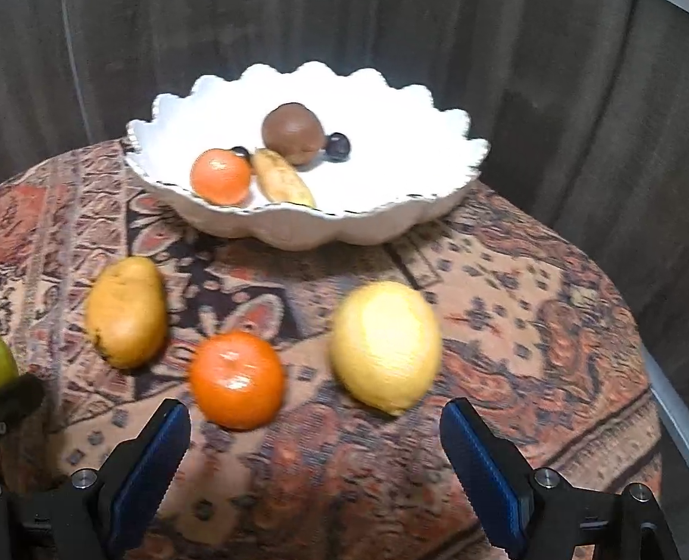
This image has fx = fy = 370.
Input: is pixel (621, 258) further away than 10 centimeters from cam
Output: Yes
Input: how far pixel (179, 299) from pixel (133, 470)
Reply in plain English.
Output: Close to 15.9 centimeters.
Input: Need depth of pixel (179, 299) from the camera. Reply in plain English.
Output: Approximately 21.4 centimeters.
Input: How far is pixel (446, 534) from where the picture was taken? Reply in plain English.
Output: It's about 13.6 centimeters away.
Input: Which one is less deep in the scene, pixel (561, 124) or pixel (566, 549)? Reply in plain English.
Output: Pixel (566, 549) is nearer the lens.
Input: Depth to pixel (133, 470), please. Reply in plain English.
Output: It's 6.8 centimeters away.
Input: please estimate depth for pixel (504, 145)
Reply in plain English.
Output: Approximately 38.1 centimeters.
